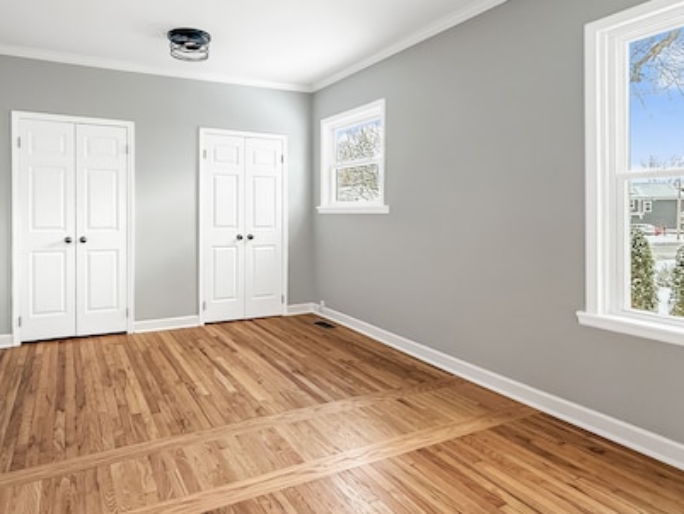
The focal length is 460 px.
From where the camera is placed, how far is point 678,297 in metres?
2.49

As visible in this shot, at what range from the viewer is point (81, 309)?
4.17m

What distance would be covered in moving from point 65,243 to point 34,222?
0.32 metres

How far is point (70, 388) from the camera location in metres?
3.05

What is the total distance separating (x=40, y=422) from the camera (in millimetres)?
2553

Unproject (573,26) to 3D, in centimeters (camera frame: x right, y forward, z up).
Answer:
(130, 265, 132)

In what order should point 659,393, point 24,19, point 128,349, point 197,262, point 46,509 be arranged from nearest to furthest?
1. point 46,509
2. point 659,393
3. point 24,19
4. point 128,349
5. point 197,262

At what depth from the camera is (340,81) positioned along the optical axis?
4.72m

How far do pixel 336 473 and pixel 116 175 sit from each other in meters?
3.44

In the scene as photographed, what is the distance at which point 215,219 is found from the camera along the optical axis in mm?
4784

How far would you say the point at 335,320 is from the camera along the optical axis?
5093 millimetres

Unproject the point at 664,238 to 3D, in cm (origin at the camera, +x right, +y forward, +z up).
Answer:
(162, 253, 11)

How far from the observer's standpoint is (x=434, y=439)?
2.59 meters

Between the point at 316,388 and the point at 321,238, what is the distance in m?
2.32

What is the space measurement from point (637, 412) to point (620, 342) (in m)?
0.34

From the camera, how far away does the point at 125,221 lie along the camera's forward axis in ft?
14.1

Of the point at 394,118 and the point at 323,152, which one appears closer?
the point at 394,118

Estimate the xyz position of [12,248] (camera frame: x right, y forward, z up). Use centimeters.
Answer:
(-296, 381, 8)

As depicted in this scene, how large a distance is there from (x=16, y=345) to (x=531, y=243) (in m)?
4.25

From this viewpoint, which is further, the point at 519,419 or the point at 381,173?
the point at 381,173

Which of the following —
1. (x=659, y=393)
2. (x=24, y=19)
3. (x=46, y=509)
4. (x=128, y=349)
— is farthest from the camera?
(x=128, y=349)

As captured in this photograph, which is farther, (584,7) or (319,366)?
(319,366)

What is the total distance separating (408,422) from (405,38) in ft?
9.74
